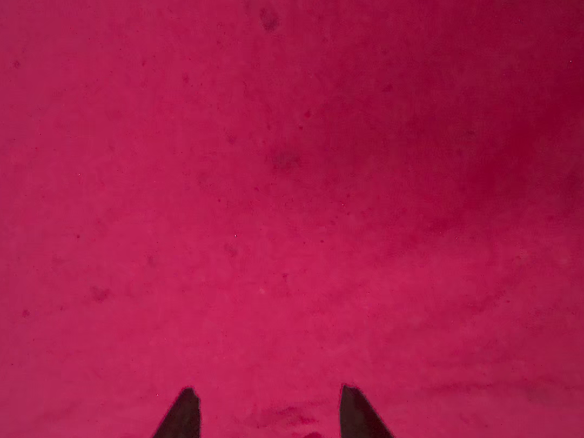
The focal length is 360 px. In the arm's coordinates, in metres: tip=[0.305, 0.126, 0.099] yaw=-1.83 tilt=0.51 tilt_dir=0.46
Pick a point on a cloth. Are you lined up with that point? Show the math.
Cloth: pixel (255, 141)
Where the gripper would land: (325, 297)
Error right in the image: about -0.035 m
Error up in the image: about 0.070 m
Image right, in the arm's axes = (cos(yaw), sin(yaw)) = (cos(-1.83), sin(-1.83)) = (-0.256, -0.967)
Image up, in the arm's axes = (-sin(yaw), cos(yaw)) = (0.967, -0.256)
Move = error right * image right + error up * image up = -0.035 * (-0.256, -0.967) + 0.070 * (0.967, -0.256) = (0.077, 0.016) m
Goal = tip + move = (0.305, 0.126) + (0.077, 0.016) = (0.382, 0.142) m
Length of the move = sqrt(0.077^2 + 0.016^2) = 0.079 m
Lined up (within 0.02 m)? 0.079 >= 0.02, so no
